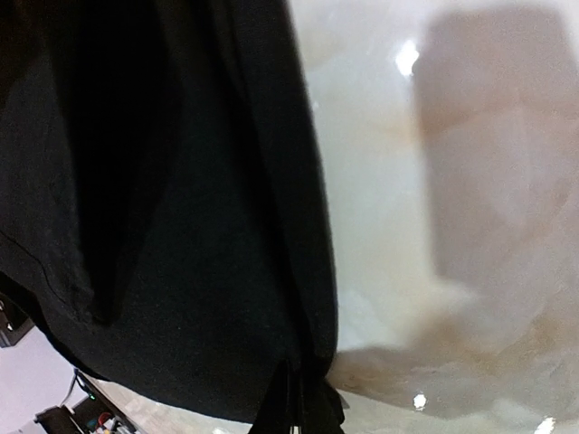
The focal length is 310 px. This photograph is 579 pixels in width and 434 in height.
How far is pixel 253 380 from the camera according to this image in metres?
0.106

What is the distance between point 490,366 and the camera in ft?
0.200

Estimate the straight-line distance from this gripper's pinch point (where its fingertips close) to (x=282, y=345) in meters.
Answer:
0.013

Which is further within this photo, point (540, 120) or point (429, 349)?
point (429, 349)

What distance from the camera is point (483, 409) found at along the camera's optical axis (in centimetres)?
6.6

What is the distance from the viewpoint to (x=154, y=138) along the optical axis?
0.082 meters

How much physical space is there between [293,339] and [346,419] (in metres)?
0.032

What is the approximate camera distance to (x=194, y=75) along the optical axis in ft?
0.222

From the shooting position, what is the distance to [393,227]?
0.208ft

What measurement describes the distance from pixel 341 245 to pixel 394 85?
37 mm

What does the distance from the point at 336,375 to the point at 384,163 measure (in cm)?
6.9

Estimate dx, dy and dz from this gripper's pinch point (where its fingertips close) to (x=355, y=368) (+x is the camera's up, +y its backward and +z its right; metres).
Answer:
(0.007, 0.010, 0.018)

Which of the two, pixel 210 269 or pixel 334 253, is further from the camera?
pixel 210 269

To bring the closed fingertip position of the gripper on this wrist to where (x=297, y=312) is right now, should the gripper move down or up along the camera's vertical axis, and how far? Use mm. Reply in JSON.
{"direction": "up", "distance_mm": 25}

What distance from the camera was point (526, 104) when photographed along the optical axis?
1.62 inches

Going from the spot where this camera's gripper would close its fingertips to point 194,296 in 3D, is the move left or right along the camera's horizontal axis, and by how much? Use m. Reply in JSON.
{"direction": "left", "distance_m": 0.035}

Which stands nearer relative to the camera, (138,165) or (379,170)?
(379,170)

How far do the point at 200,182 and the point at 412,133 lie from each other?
5.5cm

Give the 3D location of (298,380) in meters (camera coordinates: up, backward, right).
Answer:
(-0.052, -0.089, 0.003)

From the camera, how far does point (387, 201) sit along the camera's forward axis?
0.062 metres

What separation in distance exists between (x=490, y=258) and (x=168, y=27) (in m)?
0.092

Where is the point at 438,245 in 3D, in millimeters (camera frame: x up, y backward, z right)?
(-6, -59, 31)

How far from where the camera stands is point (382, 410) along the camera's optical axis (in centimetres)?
8.5

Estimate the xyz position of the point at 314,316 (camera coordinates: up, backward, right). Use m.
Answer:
(-0.028, -0.084, 0.007)

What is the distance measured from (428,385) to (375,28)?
0.090 metres
